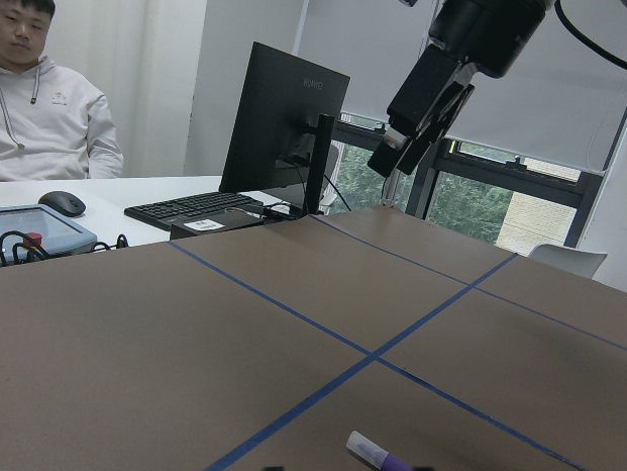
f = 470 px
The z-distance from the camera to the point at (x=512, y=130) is 7.2 feet.
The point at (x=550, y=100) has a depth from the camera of 6.8 feet.
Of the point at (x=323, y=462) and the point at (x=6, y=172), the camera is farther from the point at (x=6, y=172).
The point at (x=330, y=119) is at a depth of 3.9 feet.
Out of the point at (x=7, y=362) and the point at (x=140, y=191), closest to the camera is the point at (x=7, y=362).
